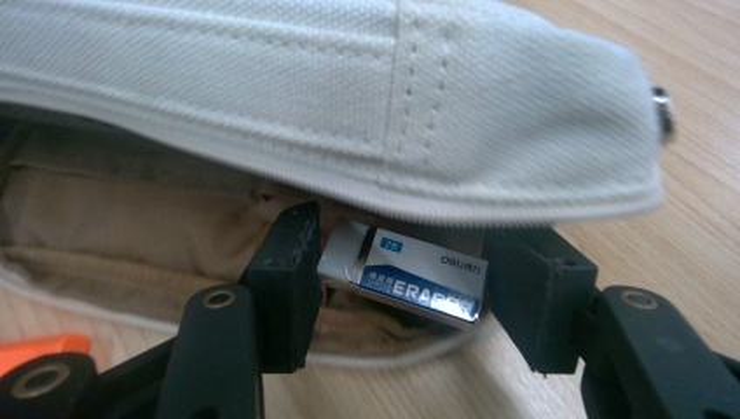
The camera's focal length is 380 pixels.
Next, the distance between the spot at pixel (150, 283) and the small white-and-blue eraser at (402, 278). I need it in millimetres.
94
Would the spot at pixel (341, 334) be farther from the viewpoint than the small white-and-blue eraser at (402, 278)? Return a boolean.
True
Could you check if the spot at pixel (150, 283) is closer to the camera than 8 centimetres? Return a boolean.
False
